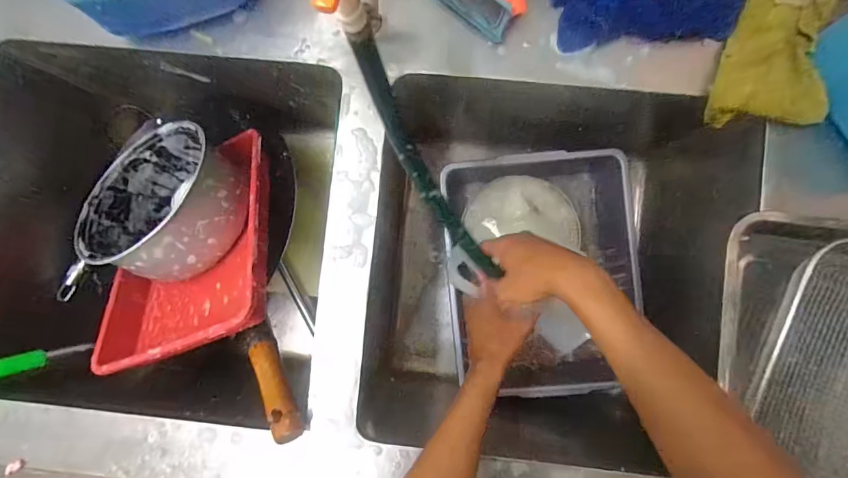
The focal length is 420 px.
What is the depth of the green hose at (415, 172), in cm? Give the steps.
Edges: (357, 39), (489, 278)
True size ≈ 28.3 cm
Size in the image = √((489 - 357)² + (278 - 39)²) = 273 px
Depth = focal length · true size / size in the image = 420 · 28.3 / 273 = 43.5 cm
